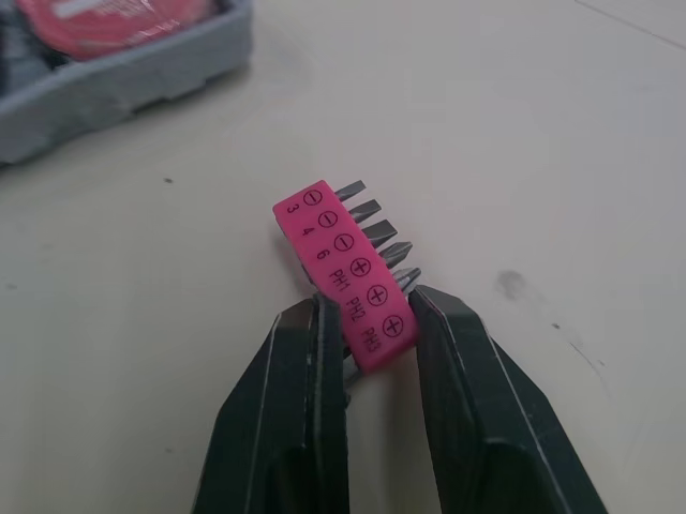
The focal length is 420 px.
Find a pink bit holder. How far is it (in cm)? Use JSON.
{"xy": [349, 275], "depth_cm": 9.6}
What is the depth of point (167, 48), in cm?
12.8
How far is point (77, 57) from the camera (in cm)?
13.2
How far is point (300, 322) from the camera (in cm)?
8.0
